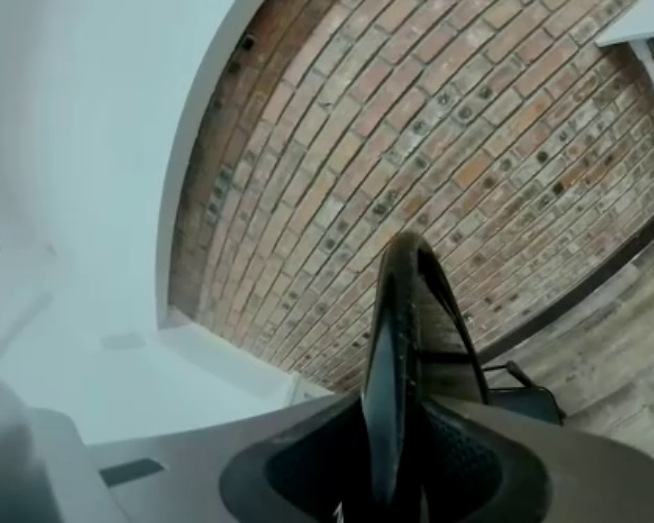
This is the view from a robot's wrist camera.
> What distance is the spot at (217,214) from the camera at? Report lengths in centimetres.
About 81.2 cm
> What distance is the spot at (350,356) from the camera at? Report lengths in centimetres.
About 103.7 cm
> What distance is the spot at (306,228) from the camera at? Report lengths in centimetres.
About 74.6 cm
